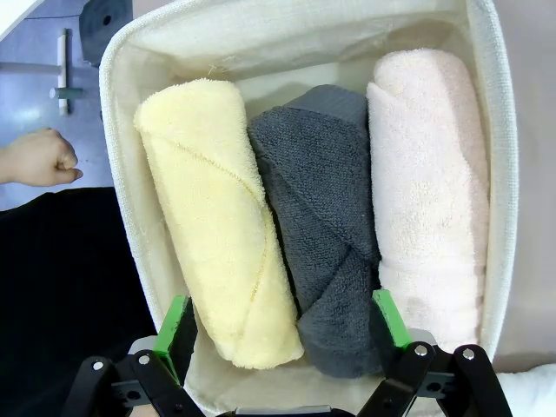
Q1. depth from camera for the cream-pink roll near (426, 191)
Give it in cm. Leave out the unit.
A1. 14.8

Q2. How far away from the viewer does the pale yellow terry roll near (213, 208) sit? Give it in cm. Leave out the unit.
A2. 18.3

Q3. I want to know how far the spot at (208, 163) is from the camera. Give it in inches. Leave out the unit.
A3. 7.0

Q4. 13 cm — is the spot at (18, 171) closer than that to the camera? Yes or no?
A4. no

